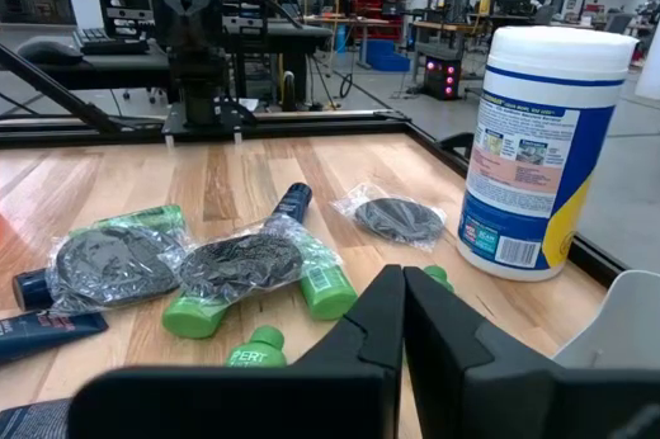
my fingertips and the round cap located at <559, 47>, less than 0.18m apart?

nope

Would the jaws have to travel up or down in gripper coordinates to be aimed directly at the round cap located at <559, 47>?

For pointing at the round cap located at <559, 47>, the required vertical shift in the end effector's frame is up.

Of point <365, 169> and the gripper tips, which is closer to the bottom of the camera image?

The gripper tips are nearer the bottom of the camera image than point <365, 169>.

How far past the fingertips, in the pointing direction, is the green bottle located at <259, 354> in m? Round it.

0.11m ahead.

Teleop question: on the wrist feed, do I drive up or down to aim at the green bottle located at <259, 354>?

Go down.

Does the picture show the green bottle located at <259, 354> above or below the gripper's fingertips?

In the picture, the green bottle located at <259, 354> is below the gripper's fingertips.

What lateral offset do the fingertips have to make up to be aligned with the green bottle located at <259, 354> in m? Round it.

0.08m left to line up with the green bottle located at <259, 354>.

